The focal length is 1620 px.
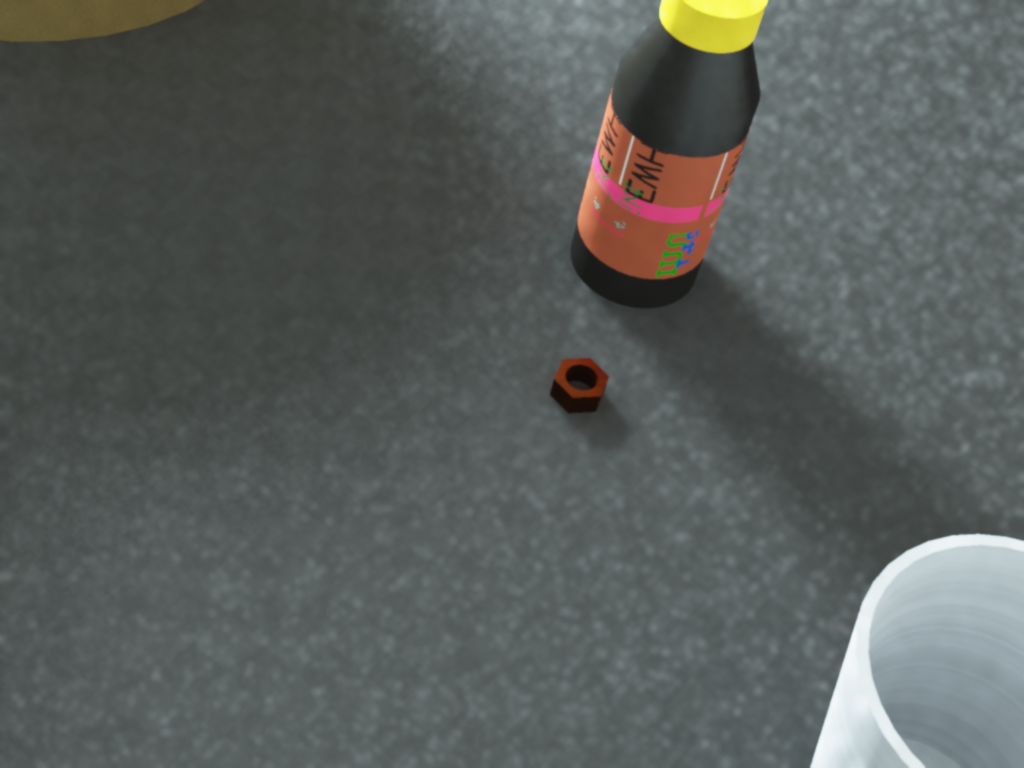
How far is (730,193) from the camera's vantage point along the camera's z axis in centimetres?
60.0

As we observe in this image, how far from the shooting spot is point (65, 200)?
54.5cm

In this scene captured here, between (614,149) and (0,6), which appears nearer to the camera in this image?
(614,149)

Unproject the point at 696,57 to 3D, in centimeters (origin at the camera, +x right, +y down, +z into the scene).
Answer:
(5.5, -9.7, 48.2)

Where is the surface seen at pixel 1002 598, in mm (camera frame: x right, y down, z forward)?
(127, 55, 419)

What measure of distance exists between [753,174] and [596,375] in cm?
13.1

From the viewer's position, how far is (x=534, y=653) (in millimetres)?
463

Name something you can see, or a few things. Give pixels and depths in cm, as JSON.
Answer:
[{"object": "nut", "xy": [583, 375], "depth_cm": 52.8}]

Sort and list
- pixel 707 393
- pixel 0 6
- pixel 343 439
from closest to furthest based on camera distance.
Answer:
pixel 343 439, pixel 707 393, pixel 0 6

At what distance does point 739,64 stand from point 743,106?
1.4 cm

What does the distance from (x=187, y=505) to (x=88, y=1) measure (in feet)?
0.70

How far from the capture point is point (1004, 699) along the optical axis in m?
0.44

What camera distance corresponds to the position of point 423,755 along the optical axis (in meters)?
0.44

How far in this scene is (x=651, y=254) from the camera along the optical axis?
53.5cm

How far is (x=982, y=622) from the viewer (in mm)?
425

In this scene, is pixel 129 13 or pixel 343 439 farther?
pixel 129 13

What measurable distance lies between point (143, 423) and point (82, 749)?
0.355ft

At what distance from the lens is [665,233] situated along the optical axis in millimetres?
527
